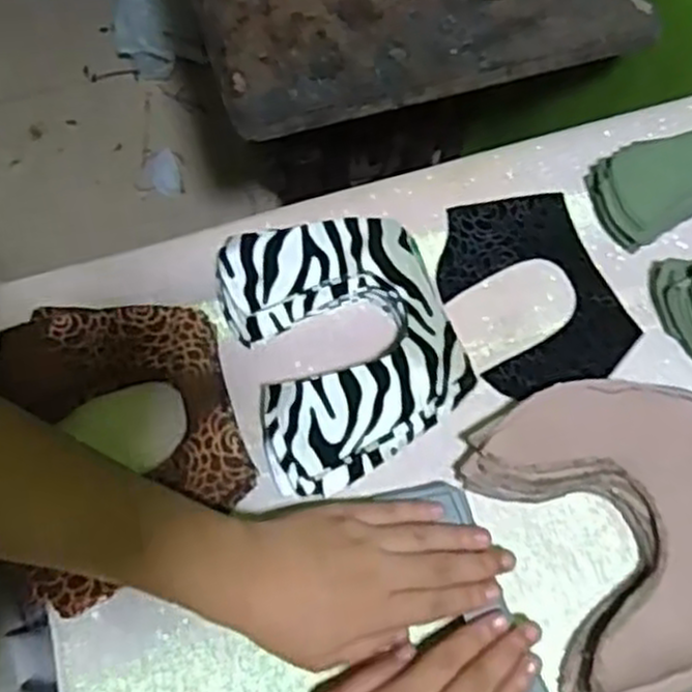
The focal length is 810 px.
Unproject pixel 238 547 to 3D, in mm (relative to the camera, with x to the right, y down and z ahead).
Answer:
(-52, 97, 437)

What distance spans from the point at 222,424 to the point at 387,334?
12.5 cm

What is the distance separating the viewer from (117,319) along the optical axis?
1.779ft

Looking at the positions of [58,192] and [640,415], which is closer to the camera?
[640,415]

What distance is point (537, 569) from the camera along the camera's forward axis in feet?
1.681

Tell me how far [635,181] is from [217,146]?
101.5cm

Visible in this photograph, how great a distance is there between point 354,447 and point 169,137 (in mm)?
1120

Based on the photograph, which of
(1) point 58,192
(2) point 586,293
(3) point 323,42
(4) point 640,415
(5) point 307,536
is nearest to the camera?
(5) point 307,536

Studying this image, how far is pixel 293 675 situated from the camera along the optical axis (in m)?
0.499

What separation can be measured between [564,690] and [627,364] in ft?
0.662

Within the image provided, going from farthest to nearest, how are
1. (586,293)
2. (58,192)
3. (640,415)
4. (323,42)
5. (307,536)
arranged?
(58,192), (323,42), (586,293), (640,415), (307,536)

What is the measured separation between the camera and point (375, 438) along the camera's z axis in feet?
1.646

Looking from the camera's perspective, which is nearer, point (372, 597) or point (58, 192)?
point (372, 597)

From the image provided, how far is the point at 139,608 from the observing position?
1.665 ft

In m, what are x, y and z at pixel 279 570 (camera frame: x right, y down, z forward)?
(-0.032, 0.110, 0.444)

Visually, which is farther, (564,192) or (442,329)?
(564,192)

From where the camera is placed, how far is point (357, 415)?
50.1cm

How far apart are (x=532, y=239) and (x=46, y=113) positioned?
3.776ft

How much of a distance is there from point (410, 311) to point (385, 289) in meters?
0.023

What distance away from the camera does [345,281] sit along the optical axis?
536 millimetres

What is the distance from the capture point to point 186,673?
0.498m

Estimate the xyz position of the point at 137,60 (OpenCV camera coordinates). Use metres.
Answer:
(-0.380, -0.524, 1.449)

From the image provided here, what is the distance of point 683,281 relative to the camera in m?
0.541
